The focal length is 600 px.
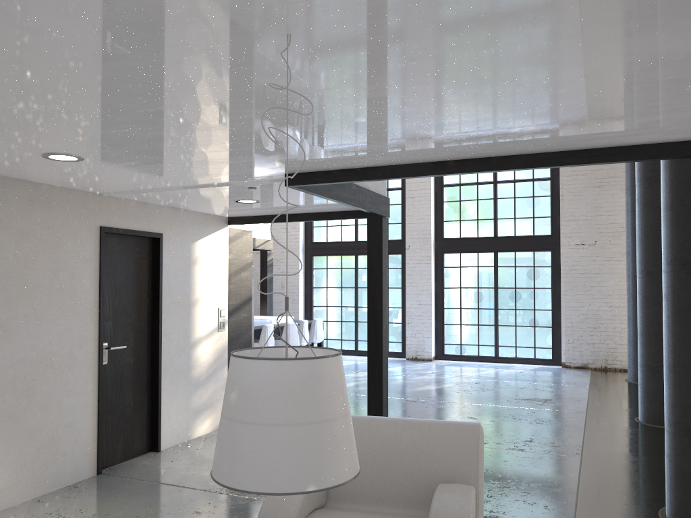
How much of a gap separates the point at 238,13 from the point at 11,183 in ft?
10.6

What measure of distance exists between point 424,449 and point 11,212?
126 inches

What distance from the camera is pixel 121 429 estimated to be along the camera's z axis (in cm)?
518

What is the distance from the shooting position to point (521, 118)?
2.69 metres

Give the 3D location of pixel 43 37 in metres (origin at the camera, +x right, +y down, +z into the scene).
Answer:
(-0.92, -0.70, 1.81)

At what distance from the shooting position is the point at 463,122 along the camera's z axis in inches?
109

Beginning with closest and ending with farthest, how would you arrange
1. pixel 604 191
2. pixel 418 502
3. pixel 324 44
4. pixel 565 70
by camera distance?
pixel 324 44 → pixel 565 70 → pixel 418 502 → pixel 604 191

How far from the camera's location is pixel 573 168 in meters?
11.2

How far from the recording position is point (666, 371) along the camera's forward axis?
12.9 ft

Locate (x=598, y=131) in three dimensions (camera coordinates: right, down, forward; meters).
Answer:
(1.24, -0.67, 2.93)

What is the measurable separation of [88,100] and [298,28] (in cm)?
114

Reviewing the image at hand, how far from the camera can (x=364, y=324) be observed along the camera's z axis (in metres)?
13.1

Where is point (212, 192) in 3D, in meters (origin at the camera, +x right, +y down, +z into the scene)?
(-1.07, -0.61, 4.84)

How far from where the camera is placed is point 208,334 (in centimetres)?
624

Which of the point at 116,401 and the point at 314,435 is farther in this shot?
the point at 116,401

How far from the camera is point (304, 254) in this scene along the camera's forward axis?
1360cm

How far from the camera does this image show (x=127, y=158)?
11.6 ft

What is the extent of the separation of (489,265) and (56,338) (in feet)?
29.9

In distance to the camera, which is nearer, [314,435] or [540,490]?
[314,435]

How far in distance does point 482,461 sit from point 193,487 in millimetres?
2427

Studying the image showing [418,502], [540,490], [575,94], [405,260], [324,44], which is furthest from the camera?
[405,260]

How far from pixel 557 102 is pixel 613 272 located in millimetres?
9321

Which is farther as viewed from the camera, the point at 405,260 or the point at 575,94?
the point at 405,260
